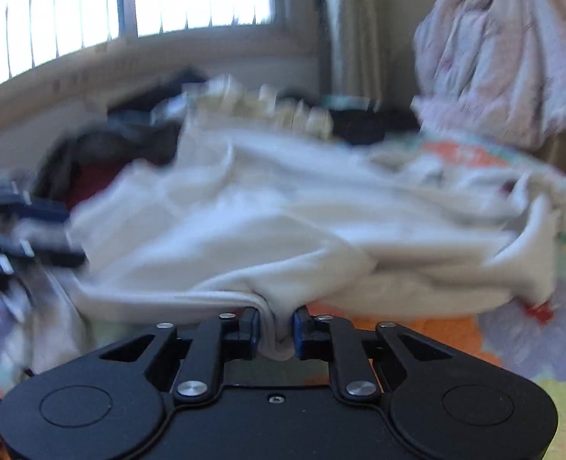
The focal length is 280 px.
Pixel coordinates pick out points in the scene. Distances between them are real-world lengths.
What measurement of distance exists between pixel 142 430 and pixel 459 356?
78mm

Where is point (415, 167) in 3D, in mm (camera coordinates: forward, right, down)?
(330, 168, -80)

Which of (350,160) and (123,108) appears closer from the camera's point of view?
(350,160)

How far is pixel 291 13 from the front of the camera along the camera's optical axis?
1.038 metres

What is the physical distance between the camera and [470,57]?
0.580 m

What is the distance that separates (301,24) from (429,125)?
2.859 feet

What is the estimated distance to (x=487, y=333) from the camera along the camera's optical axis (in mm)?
157

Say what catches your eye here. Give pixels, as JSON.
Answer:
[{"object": "white shirt", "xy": [280, 224]}]

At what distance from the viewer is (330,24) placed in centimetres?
97.9

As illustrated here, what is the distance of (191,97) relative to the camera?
1.534ft

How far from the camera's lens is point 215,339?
0.077 metres

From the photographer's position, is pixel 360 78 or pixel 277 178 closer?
pixel 277 178

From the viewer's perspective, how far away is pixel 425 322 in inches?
6.54

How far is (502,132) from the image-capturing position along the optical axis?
0.520 metres

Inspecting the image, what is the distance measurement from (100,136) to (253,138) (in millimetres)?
251

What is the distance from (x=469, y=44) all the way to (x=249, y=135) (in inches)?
28.94

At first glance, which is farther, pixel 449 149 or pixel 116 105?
pixel 116 105

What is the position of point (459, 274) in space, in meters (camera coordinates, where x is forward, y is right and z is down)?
(0.157, 0.113, 0.028)
